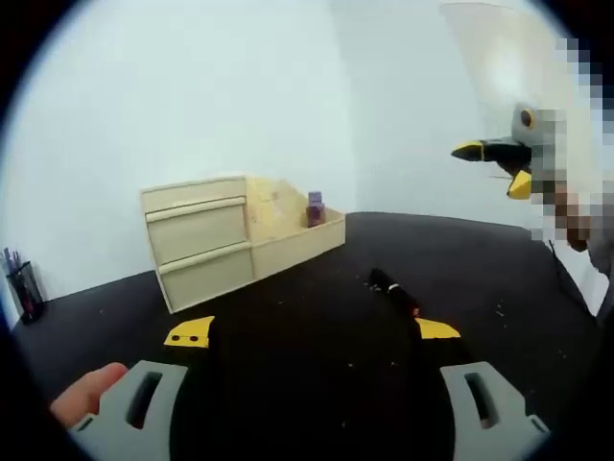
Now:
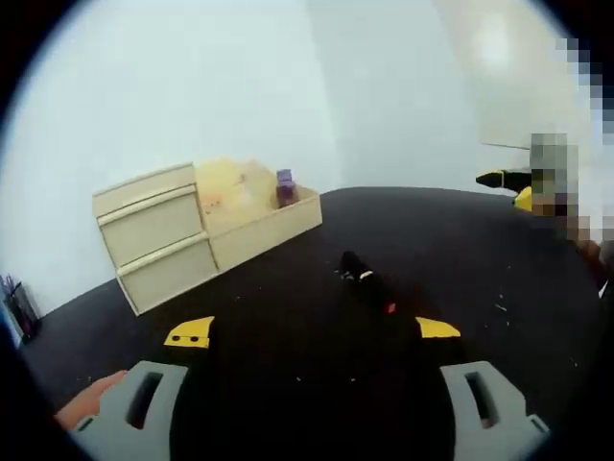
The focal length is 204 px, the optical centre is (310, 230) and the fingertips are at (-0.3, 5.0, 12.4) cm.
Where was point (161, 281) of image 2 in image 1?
[201, 283]
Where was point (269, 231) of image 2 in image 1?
[301, 247]
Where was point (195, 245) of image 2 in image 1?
[238, 252]
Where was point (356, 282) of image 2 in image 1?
[383, 293]
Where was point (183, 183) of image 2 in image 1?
[234, 195]
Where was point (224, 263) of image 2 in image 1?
[260, 272]
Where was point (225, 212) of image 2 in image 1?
[262, 225]
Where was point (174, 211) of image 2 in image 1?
[221, 219]
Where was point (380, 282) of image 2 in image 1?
[404, 293]
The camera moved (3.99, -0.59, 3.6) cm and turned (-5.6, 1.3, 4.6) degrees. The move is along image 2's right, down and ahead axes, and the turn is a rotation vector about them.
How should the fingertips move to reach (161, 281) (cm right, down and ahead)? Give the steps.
In image 1: (201, 283)
Lens distortion: too large to triangulate
Depth ≈ 18.6 cm
Right of the camera ≈ -17.5 cm
Down from the camera ≈ 6.1 cm
Offset = (right, down, depth) - fingertips = (-17.5, 6.1, 18.6) - (-0.3, 5.0, 12.4) = (-17.2, 1.1, 6.2) cm
Between the fingers? no
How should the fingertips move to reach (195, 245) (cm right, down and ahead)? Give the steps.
In image 1: (238, 252)
Lens distortion: too large to triangulate
Depth ≈ 21.6 cm
Right of the camera ≈ -13.9 cm
Down from the camera ≈ 1.8 cm
Offset = (right, down, depth) - fingertips = (-13.9, 1.8, 21.6) - (-0.3, 5.0, 12.4) = (-13.6, -3.2, 9.2) cm
Between the fingers? no
